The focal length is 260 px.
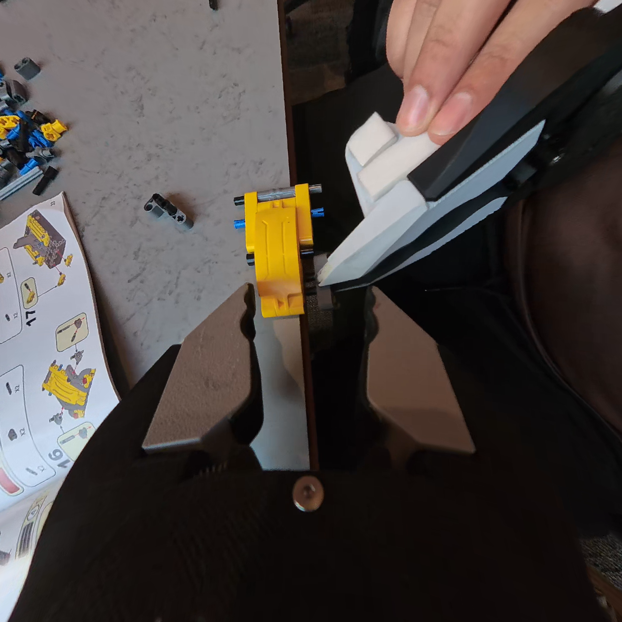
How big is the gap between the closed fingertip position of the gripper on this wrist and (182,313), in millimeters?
81

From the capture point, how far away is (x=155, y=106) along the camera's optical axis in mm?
194

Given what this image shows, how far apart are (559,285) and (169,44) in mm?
344

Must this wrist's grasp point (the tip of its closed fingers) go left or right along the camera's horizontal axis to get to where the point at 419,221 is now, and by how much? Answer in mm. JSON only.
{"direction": "right", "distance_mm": 44}

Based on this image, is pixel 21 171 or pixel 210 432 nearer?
pixel 210 432

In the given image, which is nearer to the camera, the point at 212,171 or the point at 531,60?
the point at 531,60

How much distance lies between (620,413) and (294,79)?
1317 millimetres

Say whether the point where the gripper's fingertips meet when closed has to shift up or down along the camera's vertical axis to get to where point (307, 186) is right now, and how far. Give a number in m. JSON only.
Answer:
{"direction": "up", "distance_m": 0.058}

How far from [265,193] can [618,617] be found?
93.5 centimetres

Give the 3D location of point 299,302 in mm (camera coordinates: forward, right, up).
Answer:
(141, -6, 5)

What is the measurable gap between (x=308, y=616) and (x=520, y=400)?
0.252 meters

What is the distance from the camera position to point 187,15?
206mm

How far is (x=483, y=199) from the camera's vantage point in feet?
0.402

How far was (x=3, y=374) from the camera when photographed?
0.159 metres

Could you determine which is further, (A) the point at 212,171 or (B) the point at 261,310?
(A) the point at 212,171

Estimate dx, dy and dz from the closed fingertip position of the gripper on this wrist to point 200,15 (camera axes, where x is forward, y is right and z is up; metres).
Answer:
(0.052, -0.086, 0.216)

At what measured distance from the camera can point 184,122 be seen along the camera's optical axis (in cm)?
18.7

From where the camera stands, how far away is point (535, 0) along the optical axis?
0.256ft

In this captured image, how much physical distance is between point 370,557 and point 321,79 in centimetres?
133.9

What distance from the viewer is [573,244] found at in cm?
17.4

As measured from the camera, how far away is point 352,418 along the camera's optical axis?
0.468 feet

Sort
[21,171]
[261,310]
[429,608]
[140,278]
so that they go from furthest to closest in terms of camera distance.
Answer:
[21,171]
[140,278]
[261,310]
[429,608]

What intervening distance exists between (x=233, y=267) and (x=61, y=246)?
0.412 ft

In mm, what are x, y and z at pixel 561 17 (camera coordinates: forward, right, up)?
(77, 74, 87)

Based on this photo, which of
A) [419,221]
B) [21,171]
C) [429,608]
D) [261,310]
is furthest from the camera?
[21,171]

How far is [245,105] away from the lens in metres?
0.183

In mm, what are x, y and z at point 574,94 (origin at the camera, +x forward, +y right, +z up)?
(78, 79, 65)
